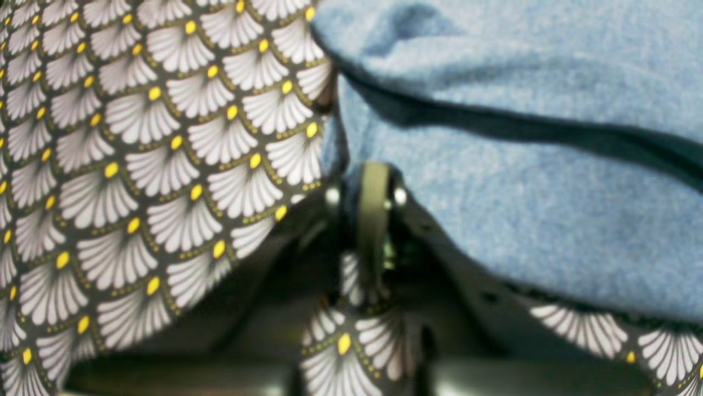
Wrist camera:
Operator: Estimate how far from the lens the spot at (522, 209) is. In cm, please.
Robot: Depth: 11.5 cm.
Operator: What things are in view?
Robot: Blue garment or cloth, fan-patterned fabric, dark gripper
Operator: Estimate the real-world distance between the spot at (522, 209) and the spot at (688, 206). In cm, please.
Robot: Roughly 6.2 cm in a straight line.
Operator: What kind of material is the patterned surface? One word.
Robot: Fabric
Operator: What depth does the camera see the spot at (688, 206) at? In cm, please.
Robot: I'd estimate 11.1 cm.
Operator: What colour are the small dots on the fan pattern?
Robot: The small dots are yellow.
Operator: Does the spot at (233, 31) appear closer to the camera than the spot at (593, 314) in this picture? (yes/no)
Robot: no
